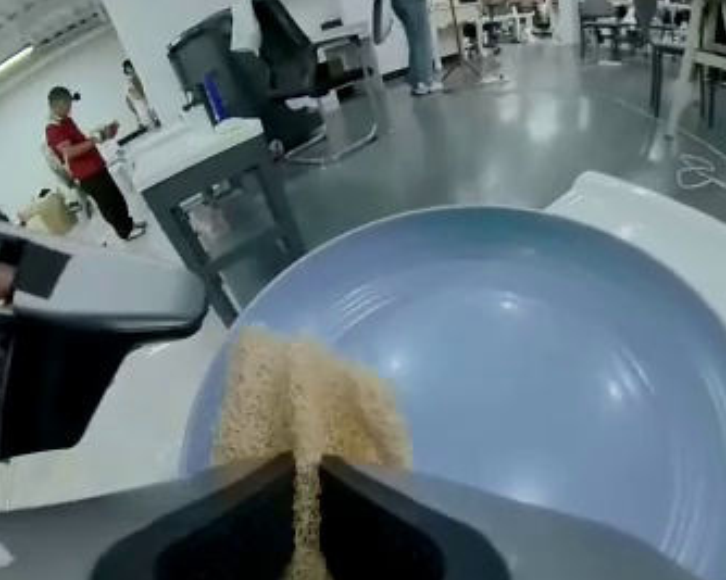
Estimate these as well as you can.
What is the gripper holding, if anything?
A tan, porous sponge-like piece
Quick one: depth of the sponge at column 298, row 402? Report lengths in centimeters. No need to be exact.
11 centimeters.
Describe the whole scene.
A gripper is working over a round blue dish on a white surface in the foreground. Behind it is a large indoor room with a shiny grey floor, tables and chairs. A few people are in the background, including one in a red shirt and a dark cap.
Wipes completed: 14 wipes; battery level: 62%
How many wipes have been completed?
14 wipes have been completed.
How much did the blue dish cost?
Can't tell from the photo.
